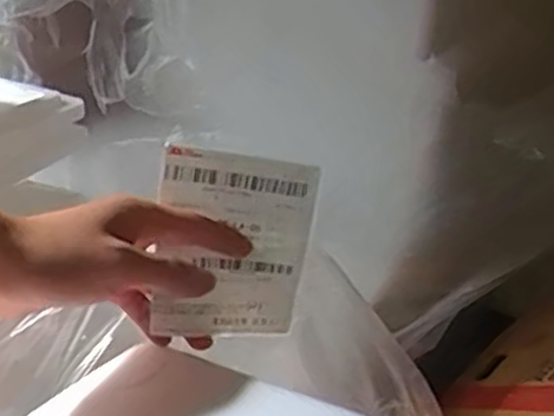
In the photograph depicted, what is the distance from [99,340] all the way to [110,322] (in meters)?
0.015

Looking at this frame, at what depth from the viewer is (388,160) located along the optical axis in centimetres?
68.6

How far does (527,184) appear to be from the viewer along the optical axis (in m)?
0.723

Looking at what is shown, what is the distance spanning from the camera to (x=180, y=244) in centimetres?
45.4

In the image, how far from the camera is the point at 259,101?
0.777 metres

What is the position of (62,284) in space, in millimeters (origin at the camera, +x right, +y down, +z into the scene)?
(-107, 38, 383)

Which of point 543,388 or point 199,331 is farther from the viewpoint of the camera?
point 543,388

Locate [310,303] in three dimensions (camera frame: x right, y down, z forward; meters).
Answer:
(0.021, 0.061, 0.497)

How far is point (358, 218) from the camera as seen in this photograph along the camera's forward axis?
2.380 ft

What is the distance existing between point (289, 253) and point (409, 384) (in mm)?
110

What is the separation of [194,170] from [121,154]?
0.405m

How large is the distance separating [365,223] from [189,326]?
303 mm

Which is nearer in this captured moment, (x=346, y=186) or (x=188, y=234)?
(x=188, y=234)

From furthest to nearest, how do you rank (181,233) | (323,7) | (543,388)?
(323,7) > (543,388) > (181,233)

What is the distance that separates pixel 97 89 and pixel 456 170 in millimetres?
387

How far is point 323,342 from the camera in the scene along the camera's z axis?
19.61 inches

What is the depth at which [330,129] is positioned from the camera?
2.401ft

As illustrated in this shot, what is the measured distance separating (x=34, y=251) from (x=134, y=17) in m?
0.510

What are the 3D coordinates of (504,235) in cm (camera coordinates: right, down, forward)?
(23.0, 2.8, 78.3)

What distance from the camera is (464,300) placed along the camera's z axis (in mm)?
717

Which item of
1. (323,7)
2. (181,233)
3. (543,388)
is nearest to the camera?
(181,233)

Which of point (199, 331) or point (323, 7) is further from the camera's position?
point (323, 7)

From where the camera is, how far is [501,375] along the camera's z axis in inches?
30.84
